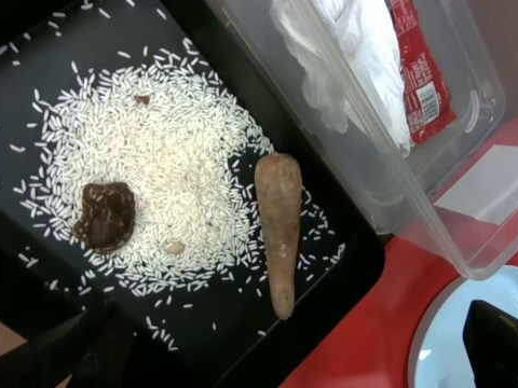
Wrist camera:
The long brown scrap at column 277, row 231 lies to the gripper's left.
The horizontal and vertical correction to target the black tray at column 16, row 65 is 0.16 metres to the left and 0.05 metres up.
Aligning the claw with the red sauce packet at column 421, row 75 in the gripper's own frame takes 0.10 metres to the right and 0.04 metres up.
